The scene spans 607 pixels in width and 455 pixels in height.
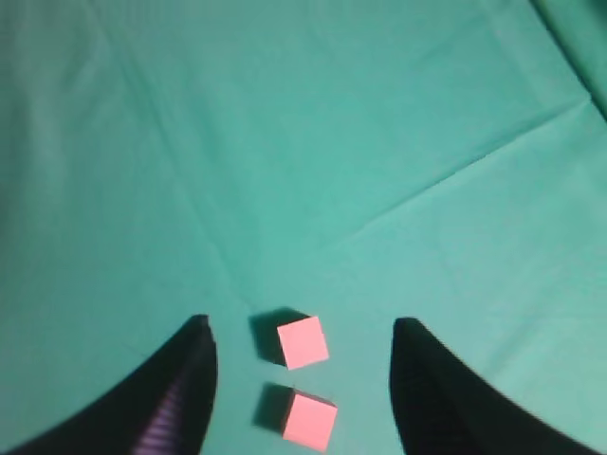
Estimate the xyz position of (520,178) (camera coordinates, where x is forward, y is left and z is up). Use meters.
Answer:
(0.420, -0.192, 0.028)

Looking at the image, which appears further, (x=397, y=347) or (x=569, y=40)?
(x=569, y=40)

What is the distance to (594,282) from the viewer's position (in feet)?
1.319

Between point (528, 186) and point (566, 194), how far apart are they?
0.035 m

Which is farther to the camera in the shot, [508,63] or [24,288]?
[508,63]

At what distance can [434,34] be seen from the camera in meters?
0.451

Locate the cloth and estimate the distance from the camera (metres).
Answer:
(379, 218), 0.394 metres

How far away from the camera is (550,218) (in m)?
0.413

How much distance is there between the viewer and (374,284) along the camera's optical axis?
1.246ft

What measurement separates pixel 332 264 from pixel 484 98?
0.709ft

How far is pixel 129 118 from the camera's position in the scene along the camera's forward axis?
1.297ft

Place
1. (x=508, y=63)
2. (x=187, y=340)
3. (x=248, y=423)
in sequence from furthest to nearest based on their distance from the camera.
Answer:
1. (x=508, y=63)
2. (x=248, y=423)
3. (x=187, y=340)

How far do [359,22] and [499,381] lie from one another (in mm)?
340

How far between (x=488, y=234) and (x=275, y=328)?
199mm

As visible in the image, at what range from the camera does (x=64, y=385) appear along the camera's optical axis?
340 millimetres

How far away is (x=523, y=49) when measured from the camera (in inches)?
17.91

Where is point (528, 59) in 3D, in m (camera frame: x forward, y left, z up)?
(0.452, -0.215, 0.146)

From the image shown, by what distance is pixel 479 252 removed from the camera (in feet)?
1.308
